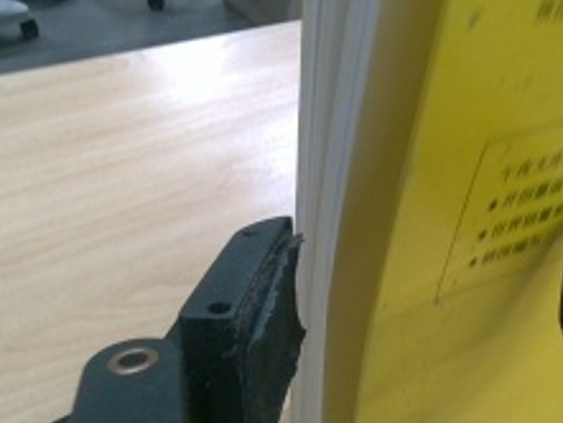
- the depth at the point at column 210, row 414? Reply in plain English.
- From the lens, the point at column 210, row 414 is about 7.1 centimeters away.
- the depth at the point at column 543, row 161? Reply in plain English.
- From the lens, the point at column 543, row 161 is about 8.7 centimeters away.
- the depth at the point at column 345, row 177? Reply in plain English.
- From the lens, the point at column 345, row 177 is about 7.3 centimeters away.
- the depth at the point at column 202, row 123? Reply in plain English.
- From the lens, the point at column 202, row 123 is about 36.4 centimeters away.
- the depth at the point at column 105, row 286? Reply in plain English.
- From the lens, the point at column 105, row 286 is about 25.7 centimeters away.
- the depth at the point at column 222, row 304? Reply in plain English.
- From the lens, the point at column 222, row 304 is about 7.2 centimeters away.
